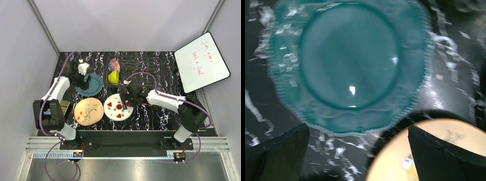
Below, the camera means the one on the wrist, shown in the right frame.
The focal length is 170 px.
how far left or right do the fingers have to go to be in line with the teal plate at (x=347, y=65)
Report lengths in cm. Left by 1.7 centimetres.
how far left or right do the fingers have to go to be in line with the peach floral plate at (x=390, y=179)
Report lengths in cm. Right by 4.7 centimetres.
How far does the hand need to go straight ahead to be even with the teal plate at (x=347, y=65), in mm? About 107 millimetres.
